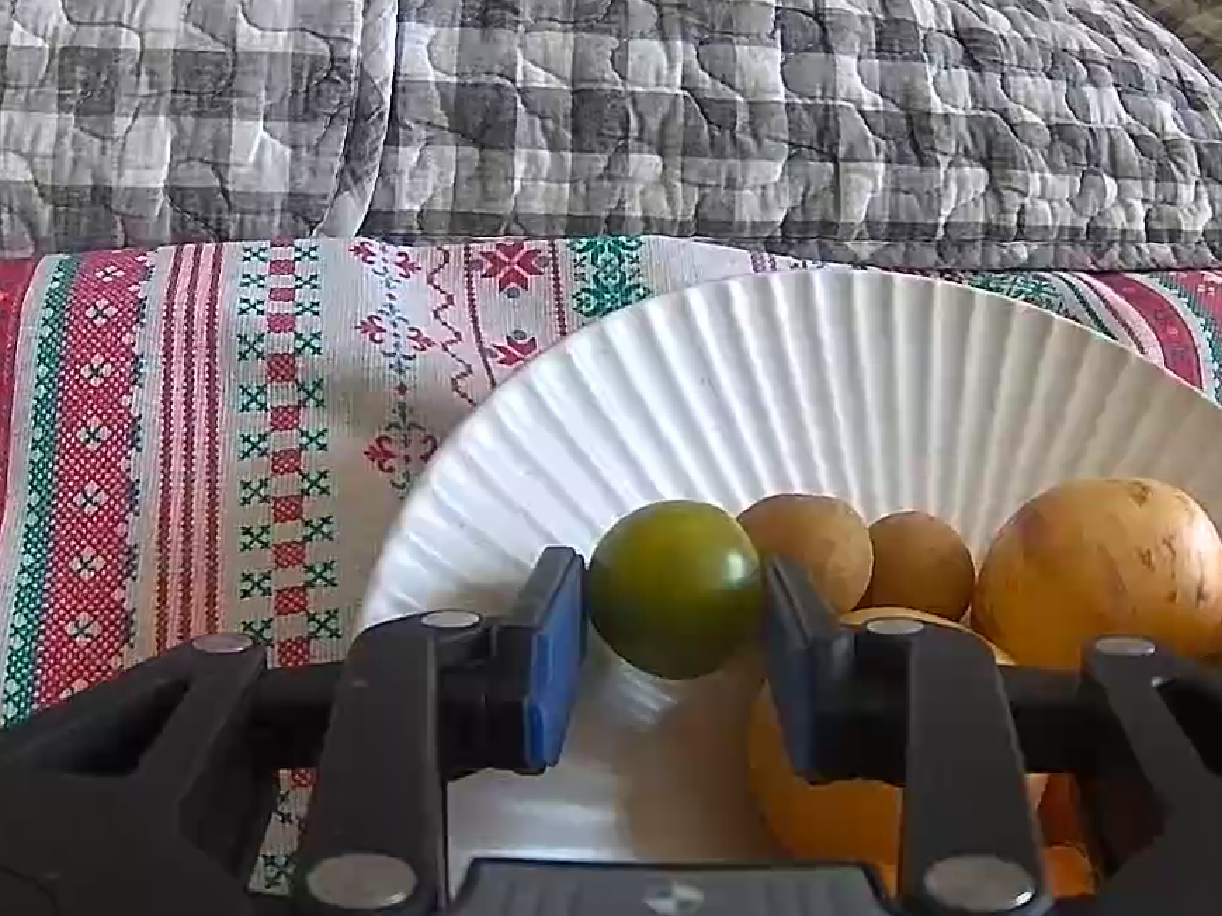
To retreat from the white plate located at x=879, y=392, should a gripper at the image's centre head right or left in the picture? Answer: Left.
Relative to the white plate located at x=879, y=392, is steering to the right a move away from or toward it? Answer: Toward.
